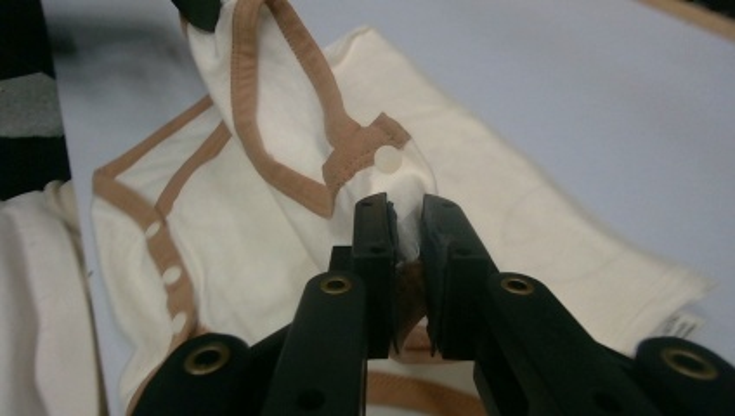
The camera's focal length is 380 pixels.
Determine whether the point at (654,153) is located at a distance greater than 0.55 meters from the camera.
no

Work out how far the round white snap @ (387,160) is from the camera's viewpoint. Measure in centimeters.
The estimated depth of the round white snap @ (387,160) from the camera is 10.2 centimeters.

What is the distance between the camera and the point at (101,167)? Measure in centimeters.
From the lens, the point at (101,167) is about 21.9 centimeters away.

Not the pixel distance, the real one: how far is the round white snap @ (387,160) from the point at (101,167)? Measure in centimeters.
The distance of the round white snap @ (387,160) from the point at (101,167) is about 20.0 centimeters.

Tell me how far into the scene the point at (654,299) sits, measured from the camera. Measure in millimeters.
The camera sees the point at (654,299) at a depth of 172 millimeters.

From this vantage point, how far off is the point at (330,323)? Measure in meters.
The point at (330,323) appears at a camera distance of 0.061 meters.

